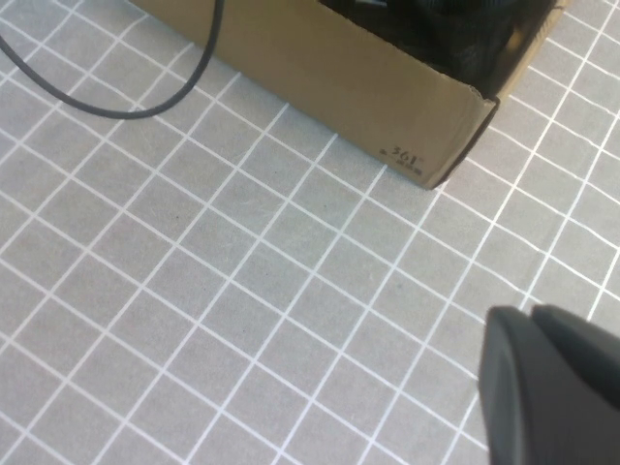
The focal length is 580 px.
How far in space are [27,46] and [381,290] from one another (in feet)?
1.138

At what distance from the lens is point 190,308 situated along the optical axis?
0.417 meters

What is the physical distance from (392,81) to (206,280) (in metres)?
0.190

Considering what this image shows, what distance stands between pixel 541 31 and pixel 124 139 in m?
0.310

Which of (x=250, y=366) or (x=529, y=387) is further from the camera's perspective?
(x=250, y=366)

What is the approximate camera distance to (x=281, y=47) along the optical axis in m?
0.428

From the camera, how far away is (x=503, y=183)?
48.2cm

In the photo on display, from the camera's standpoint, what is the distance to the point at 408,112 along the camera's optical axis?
1.318ft

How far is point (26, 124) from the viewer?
45.5 cm

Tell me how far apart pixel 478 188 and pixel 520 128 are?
0.074 metres

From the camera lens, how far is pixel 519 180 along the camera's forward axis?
1.589 ft

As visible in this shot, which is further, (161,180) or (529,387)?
(161,180)

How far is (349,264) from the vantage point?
442 mm

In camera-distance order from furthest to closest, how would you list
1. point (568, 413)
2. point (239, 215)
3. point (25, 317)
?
point (239, 215)
point (25, 317)
point (568, 413)

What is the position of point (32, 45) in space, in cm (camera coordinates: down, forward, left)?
(-15.9, 48.0, 22.0)

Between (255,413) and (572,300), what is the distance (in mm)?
255

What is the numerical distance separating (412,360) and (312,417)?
8.2cm

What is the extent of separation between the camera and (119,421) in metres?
0.385

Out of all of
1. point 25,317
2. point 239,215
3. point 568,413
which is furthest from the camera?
point 239,215

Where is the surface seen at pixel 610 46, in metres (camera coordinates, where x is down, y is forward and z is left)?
(-0.180, 0.547, -0.288)

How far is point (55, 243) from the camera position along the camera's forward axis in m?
0.423

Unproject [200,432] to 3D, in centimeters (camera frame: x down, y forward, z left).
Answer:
(12.8, 38.7, 6.7)
